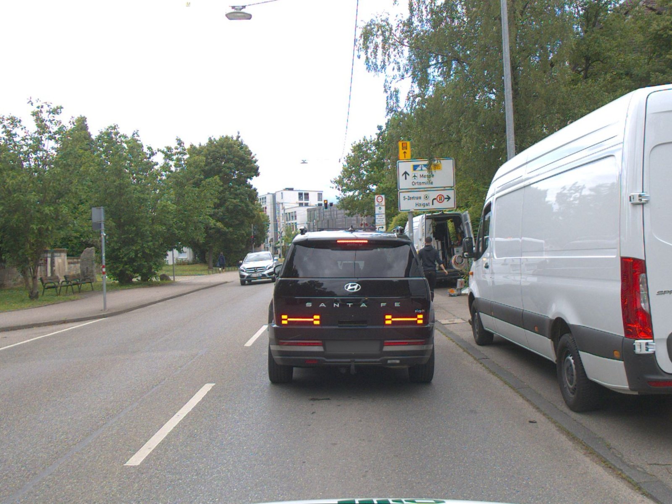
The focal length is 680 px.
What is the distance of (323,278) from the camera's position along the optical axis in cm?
698

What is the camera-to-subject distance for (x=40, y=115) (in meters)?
22.8

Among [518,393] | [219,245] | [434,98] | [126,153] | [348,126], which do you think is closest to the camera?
[518,393]

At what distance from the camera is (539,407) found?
21.6 ft

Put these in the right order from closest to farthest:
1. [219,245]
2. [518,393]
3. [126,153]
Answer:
[518,393], [126,153], [219,245]

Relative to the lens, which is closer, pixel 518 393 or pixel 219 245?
pixel 518 393

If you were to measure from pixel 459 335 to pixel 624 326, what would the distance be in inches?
265

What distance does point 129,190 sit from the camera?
31.7 metres

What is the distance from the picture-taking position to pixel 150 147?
33904 mm

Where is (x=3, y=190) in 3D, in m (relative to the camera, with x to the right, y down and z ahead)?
(-10.77, -1.92, 22.30)

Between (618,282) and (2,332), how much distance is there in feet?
48.6

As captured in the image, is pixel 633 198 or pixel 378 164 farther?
pixel 378 164

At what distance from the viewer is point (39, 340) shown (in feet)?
45.8

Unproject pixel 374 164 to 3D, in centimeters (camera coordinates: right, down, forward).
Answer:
(349, -761, 6206)

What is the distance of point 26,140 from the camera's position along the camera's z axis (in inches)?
881

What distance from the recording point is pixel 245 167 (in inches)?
2383

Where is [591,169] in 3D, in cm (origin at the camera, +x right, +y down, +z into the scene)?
(220, -67, 575)

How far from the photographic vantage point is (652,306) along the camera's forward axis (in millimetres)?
4846

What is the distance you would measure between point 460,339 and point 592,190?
5.90 m

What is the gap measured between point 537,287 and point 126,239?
94.8 ft

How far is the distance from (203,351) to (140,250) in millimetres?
24499

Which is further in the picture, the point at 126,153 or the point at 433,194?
the point at 126,153

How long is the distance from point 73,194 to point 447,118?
12760mm
